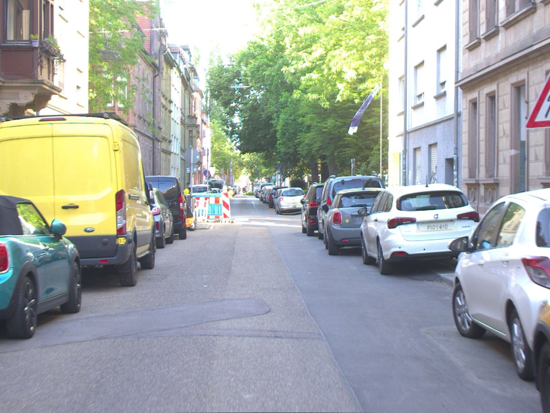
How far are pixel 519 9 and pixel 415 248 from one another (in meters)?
8.28

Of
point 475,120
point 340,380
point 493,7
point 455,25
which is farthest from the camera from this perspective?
point 455,25

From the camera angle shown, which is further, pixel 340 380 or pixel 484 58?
pixel 484 58

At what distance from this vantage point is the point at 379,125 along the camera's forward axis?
71.7 metres

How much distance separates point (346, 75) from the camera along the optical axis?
53.3 meters

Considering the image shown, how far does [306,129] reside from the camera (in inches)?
3116

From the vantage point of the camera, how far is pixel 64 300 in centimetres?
1373

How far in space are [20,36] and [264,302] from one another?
19.0 meters

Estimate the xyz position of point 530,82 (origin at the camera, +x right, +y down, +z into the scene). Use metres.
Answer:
(5.27, -2.54, 24.28)

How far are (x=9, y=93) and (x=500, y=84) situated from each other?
12.3 metres

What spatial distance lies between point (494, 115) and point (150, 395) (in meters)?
20.8

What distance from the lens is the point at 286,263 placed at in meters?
22.9

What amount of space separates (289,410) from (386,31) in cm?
4428

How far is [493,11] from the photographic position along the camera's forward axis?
92.6 ft

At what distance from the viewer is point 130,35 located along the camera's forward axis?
56.0m

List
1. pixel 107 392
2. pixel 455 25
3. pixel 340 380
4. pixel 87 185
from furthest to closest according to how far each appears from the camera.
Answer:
pixel 455 25 > pixel 87 185 > pixel 340 380 > pixel 107 392

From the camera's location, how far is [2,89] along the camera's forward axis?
2940cm

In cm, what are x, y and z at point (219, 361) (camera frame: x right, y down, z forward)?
(-47, 130, 999)

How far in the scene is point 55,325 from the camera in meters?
12.9

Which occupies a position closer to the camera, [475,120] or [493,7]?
[493,7]

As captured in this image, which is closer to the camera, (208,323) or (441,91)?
(208,323)

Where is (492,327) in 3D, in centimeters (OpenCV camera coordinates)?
(207, 115, 1124)

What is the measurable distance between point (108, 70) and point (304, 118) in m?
25.9
